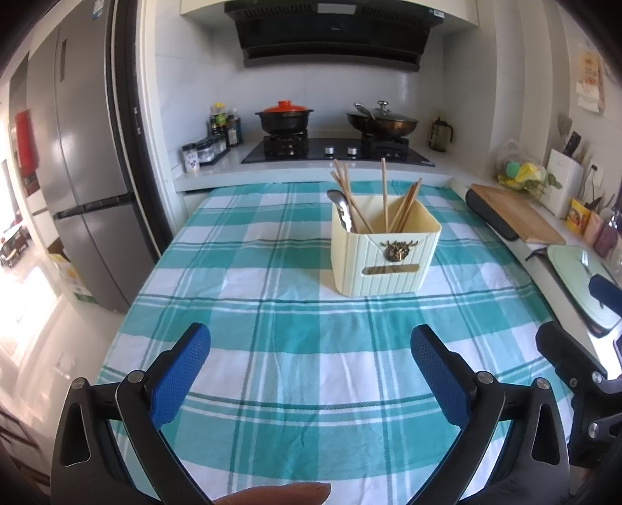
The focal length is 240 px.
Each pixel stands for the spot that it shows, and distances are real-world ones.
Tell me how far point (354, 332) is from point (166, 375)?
0.300 m

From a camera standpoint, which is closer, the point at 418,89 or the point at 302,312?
the point at 302,312

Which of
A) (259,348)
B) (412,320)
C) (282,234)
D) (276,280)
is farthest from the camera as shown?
(282,234)

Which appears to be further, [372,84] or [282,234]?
[372,84]

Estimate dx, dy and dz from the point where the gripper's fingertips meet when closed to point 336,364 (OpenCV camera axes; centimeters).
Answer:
(3.7, 10.8, 16.7)

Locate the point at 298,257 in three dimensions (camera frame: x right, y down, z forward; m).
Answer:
(-0.020, 0.000, 0.475)

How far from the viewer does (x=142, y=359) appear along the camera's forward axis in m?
0.285

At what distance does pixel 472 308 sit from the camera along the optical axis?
35.2cm

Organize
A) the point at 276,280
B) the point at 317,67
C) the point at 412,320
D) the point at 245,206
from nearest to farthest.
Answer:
1. the point at 412,320
2. the point at 276,280
3. the point at 245,206
4. the point at 317,67

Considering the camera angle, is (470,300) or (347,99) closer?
(470,300)

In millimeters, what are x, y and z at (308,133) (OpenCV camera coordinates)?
(-1, -669, 1173)

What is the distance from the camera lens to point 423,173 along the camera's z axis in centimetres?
74.1

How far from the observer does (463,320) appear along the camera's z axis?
0.335 metres

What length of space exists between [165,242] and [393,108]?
130.4 cm

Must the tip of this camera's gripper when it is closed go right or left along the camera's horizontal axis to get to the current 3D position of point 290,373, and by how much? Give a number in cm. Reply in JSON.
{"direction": "left", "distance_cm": 2.4}

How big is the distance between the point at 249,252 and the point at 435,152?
1096 mm

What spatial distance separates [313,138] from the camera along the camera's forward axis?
3.815 ft

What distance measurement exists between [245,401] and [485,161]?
1139 millimetres

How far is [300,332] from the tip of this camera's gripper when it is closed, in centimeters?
22.4

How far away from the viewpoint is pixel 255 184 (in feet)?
2.548

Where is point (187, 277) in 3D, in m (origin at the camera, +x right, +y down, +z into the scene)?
(-0.241, 0.040, 0.435)

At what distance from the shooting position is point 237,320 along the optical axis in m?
0.357

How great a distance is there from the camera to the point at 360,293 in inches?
15.11

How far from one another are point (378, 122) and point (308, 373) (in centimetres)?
88.6

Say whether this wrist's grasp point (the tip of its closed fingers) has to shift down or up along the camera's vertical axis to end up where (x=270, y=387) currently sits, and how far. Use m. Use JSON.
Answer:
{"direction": "down", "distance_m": 0.131}

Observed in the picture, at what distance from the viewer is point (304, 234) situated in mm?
540

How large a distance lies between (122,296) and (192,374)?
4.865ft
